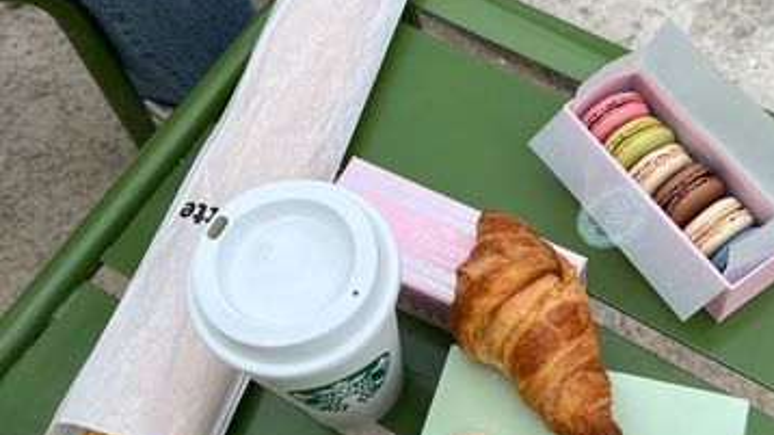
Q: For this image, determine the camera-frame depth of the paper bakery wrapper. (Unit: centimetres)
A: Roughly 89.1 cm
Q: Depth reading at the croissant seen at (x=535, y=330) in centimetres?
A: Roughly 75.3 cm
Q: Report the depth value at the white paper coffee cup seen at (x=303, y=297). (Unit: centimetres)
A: Roughly 71.9 cm
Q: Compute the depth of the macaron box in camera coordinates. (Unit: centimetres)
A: Roughly 84.0 cm
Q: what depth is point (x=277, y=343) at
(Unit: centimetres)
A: Roughly 69.9 cm
